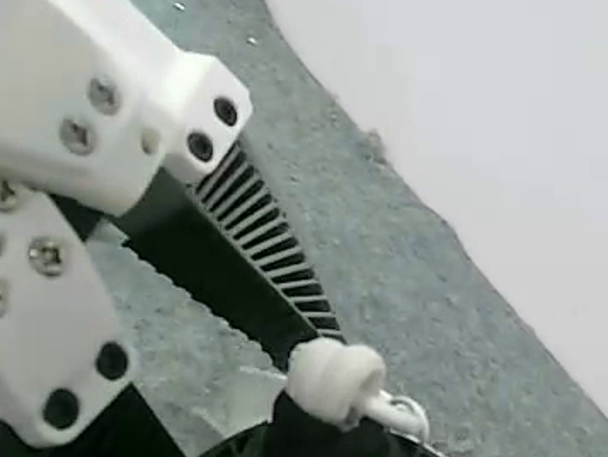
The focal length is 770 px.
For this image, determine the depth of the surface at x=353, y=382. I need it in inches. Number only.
4.6

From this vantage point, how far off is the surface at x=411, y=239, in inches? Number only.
22.5

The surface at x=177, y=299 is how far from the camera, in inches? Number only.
15.7

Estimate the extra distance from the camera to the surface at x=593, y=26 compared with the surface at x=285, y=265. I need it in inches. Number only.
14.4

